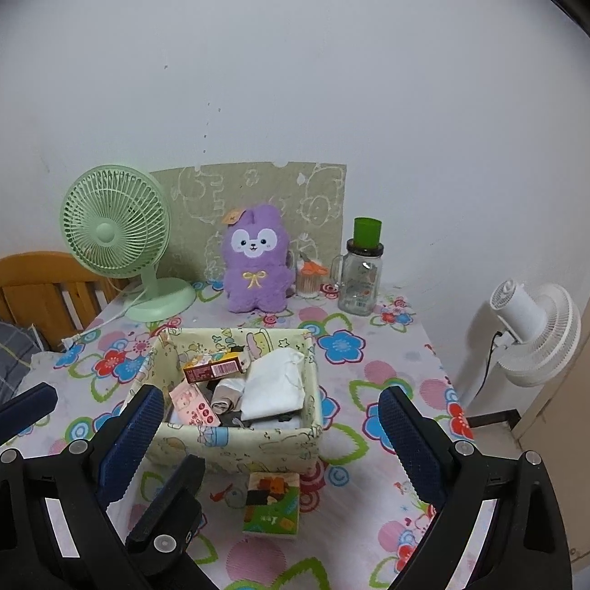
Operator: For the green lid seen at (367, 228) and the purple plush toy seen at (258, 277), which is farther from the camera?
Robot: the purple plush toy
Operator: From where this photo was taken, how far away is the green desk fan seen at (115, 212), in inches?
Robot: about 15.1 in
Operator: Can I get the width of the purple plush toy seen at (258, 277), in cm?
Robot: about 12.4 cm
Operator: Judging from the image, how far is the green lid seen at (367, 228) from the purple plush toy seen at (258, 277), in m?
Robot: about 0.224 m
